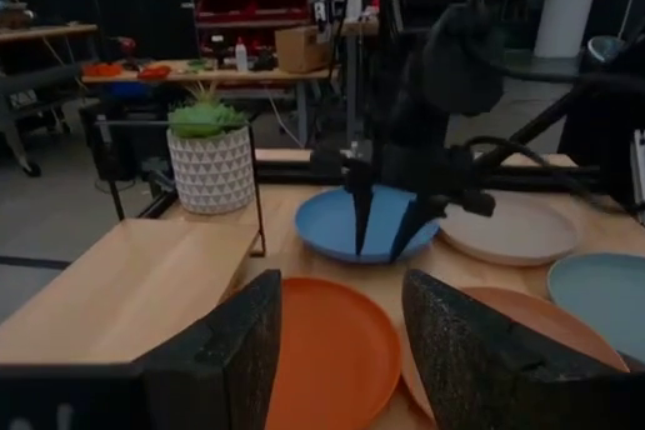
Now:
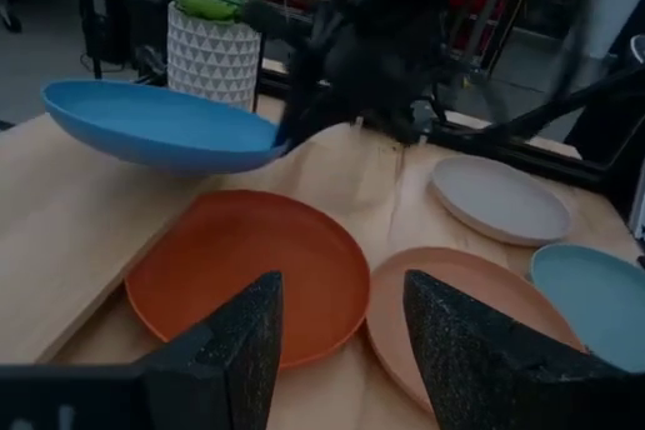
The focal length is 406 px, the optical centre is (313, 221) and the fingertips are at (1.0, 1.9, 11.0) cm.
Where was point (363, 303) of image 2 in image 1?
[395, 360]
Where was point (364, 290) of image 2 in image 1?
[394, 348]
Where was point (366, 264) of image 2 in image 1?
[391, 322]
